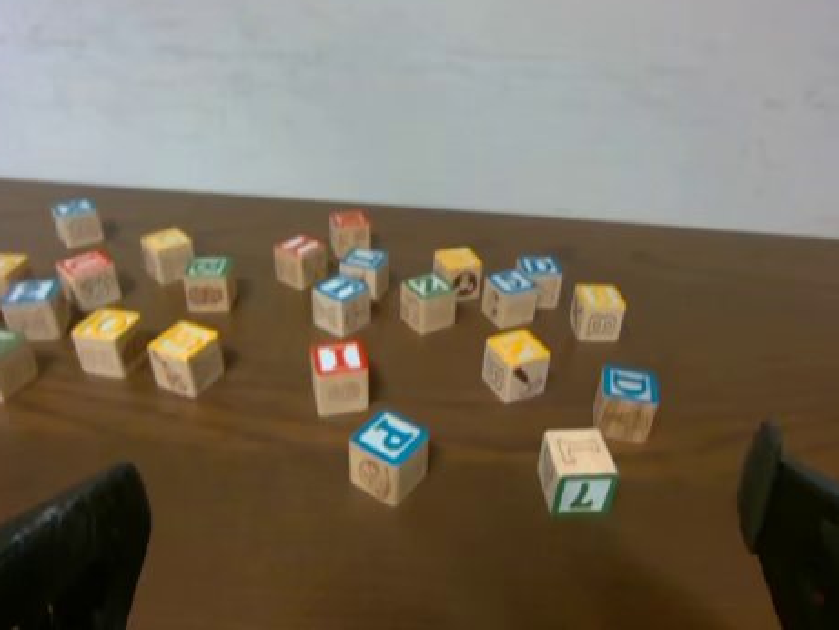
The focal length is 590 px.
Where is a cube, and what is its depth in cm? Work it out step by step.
Pixel: (392, 439)
Edges: (368, 492), (407, 421)
Size in the image = √((407 − 368)² + (492 − 421)²) = 81 px
Real size ≈ 4.0 cm
Distance from the camera = focal length × real size / size in the image = 590 × 4.0 / 81 = 29.1 cm
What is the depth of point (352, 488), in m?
0.304
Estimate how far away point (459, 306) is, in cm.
45.7
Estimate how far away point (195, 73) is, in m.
0.561
